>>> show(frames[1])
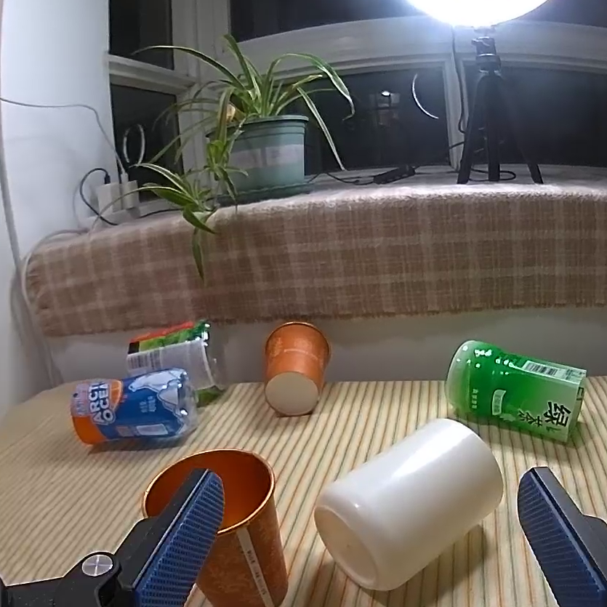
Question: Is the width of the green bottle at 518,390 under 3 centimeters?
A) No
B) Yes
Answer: A

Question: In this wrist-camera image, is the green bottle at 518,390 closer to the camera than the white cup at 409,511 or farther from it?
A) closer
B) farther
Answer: B

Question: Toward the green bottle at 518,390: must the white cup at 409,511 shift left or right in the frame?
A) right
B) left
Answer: A

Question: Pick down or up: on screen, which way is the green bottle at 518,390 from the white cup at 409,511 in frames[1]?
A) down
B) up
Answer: B

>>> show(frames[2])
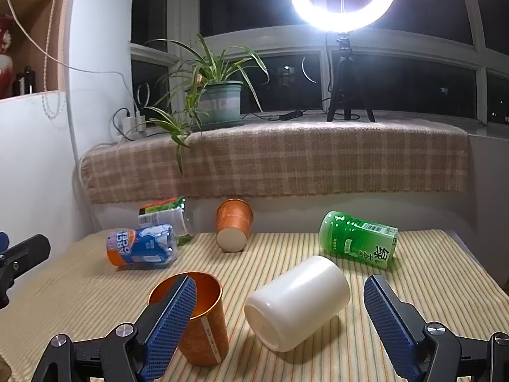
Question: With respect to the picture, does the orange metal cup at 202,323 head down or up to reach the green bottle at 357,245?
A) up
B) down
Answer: A

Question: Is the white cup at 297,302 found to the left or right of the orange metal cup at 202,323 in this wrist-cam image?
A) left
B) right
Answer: B

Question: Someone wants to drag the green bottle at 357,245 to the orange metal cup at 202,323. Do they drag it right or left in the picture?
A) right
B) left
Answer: B

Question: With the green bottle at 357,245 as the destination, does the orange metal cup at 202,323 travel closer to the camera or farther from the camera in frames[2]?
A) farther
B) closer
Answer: A

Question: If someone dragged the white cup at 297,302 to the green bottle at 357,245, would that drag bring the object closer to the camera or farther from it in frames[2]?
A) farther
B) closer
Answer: A

